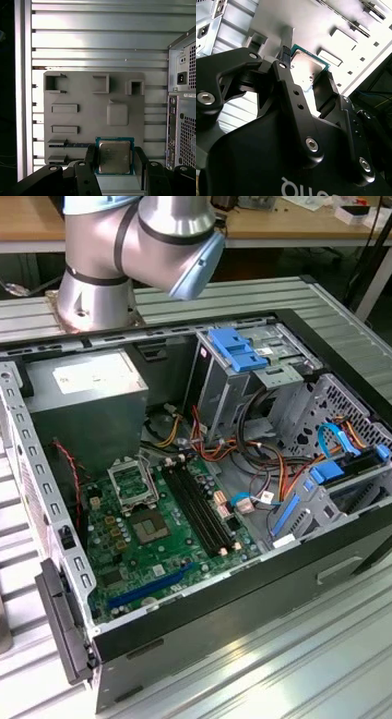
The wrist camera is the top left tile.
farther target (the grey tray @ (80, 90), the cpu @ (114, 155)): the grey tray
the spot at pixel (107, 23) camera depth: 0.352 metres
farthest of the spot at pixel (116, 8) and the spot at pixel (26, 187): the spot at pixel (116, 8)
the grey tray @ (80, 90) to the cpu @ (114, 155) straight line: 0.218 metres
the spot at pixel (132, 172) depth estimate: 0.154 metres
